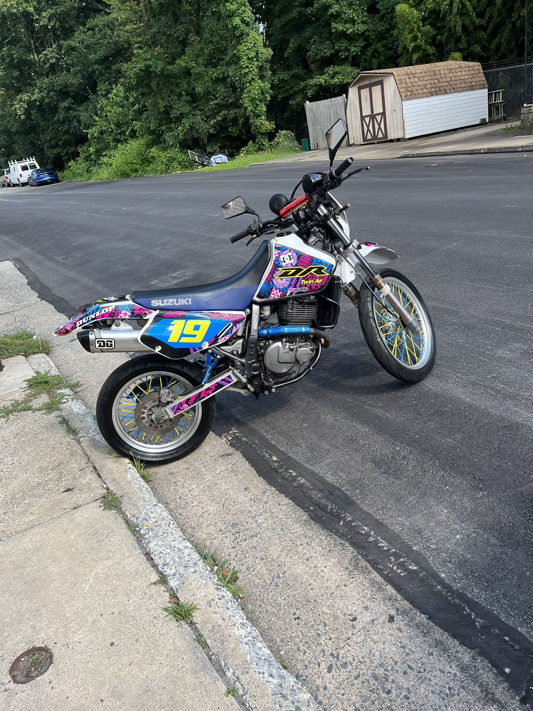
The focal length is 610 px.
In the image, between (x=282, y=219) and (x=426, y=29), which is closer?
(x=282, y=219)

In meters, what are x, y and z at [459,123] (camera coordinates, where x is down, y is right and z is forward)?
(-9.81, 8.15, 25.91)

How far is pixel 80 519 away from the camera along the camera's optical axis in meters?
3.46

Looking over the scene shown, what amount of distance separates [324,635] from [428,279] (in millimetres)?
4757

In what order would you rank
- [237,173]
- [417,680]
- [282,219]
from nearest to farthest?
[417,680]
[282,219]
[237,173]

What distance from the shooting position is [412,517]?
3.11 m

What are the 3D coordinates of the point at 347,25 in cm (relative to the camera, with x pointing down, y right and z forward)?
(-1763, 430, 3278)

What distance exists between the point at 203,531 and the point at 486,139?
19.3 m

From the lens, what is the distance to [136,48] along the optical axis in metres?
42.5

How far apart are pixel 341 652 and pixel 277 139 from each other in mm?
35400

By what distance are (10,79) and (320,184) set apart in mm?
58574

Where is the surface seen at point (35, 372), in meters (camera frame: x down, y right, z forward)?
(0.16, -2.16, 5.73)

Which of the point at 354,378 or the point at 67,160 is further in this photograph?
the point at 67,160

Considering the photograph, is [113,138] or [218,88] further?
[113,138]

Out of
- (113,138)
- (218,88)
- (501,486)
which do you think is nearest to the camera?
(501,486)

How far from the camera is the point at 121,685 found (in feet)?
7.81

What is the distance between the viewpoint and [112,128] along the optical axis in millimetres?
46438

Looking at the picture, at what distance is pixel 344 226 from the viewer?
4176 mm

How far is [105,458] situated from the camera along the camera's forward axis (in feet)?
13.4

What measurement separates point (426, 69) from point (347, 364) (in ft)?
79.3

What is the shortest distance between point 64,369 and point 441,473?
154 inches

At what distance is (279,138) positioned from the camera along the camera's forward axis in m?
34.9

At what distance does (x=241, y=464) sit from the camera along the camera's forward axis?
3.96 m
